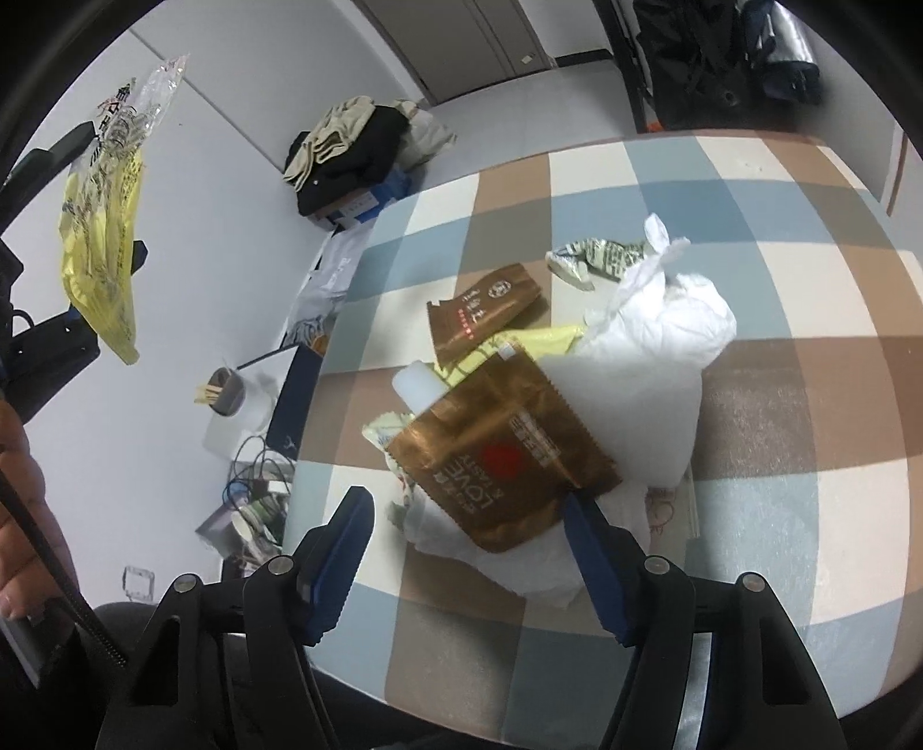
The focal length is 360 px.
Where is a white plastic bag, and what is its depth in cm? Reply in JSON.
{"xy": [652, 370], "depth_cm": 10.4}
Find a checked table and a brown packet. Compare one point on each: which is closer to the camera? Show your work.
Checked table: pixel (750, 520), depth ~ 10.0 cm
Brown packet: pixel (490, 312), depth ~ 17.3 cm
Depths: 10.0 < 17.3
Closer: checked table
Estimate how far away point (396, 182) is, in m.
1.138
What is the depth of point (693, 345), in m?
0.101
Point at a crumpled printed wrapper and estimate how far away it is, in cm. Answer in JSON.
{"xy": [594, 260], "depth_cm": 16.2}
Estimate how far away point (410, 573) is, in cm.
15.4
